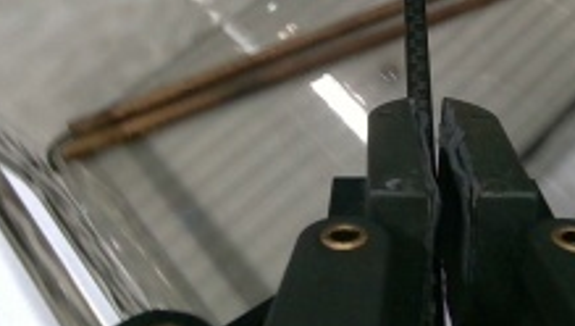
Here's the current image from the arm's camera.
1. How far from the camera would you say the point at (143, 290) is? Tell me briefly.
About 217 millimeters.
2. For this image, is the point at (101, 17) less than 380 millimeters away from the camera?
yep
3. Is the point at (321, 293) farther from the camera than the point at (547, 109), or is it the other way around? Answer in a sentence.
I think the point at (547, 109).
